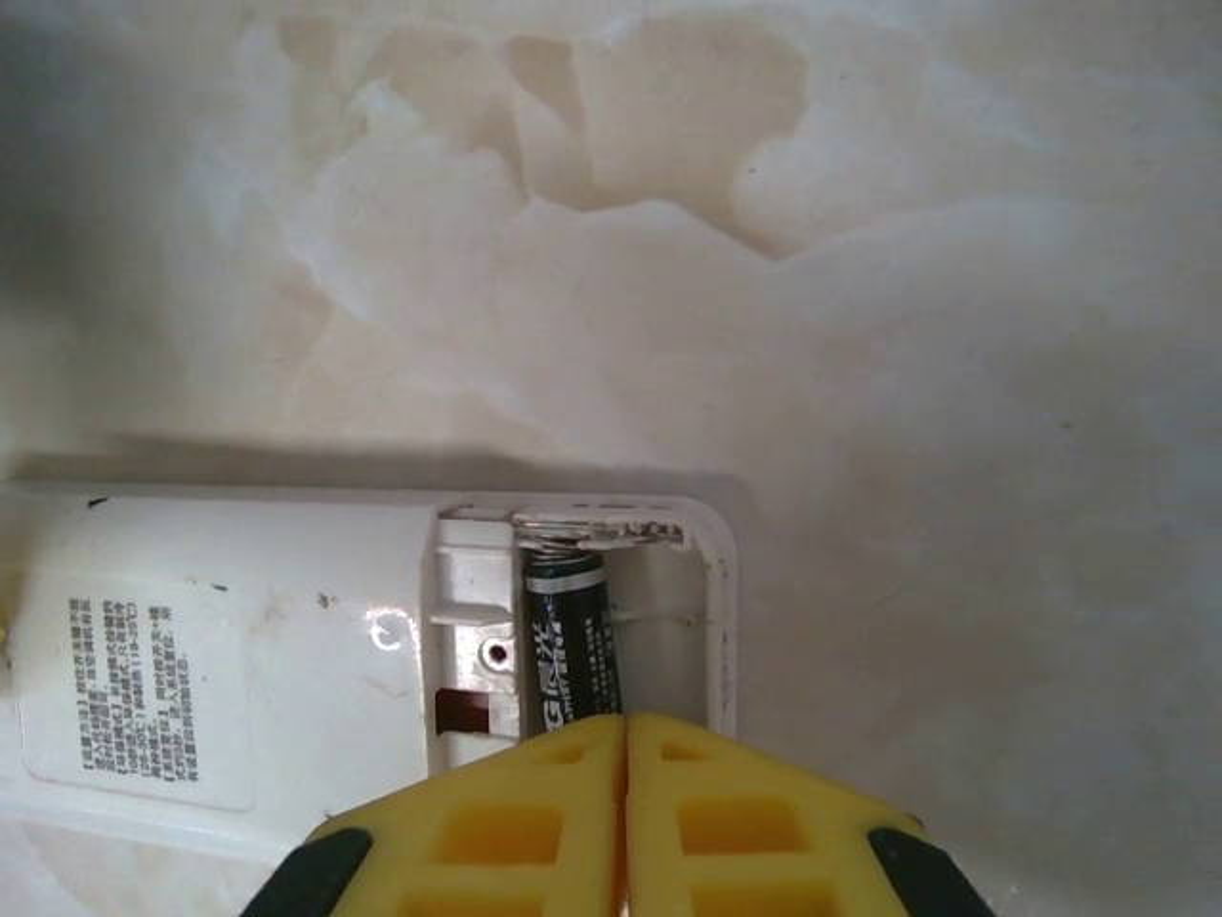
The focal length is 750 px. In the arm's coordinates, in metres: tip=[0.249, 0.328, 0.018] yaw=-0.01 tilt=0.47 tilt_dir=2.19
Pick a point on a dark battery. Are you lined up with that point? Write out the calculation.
Dark battery: at (566, 587)
Where the gripper would land: (638, 716)
Error right in the image ~ -0.006 m
Error up in the image ~ 0.020 m
Image right, in the arm's axes = (cos(yaw), sin(yaw)) = (cos(-0.01), sin(-0.01)) = (1.000, -0.010)
Image up, in the arm's axes = (-sin(yaw), cos(yaw)) = (0.010, 1.000)
Move = error right * image right + error up * image up = -0.006 * (1.000, -0.010) + 0.020 * (0.010, 1.000) = (-0.006, 0.020) m
Goal = tip + move = (0.249, 0.328) + (-0.006, 0.020) = (0.243, 0.348) m
Length of the move = sqrt((-0.006)**2 + 0.020**2) = 0.021 m
Lined up (within 0.02 m)? 0.021 >= 0.02, so no
